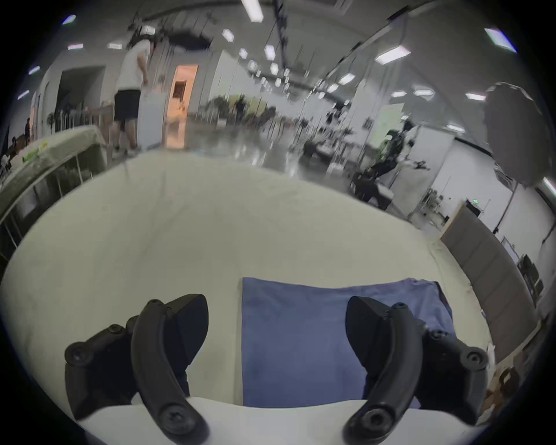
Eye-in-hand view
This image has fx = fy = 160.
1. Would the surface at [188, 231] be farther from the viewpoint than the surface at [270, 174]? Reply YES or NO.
NO
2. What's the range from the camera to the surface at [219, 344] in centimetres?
15.8 centimetres
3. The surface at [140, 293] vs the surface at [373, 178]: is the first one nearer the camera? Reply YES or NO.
YES
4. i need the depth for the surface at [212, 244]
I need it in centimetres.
28.5 centimetres
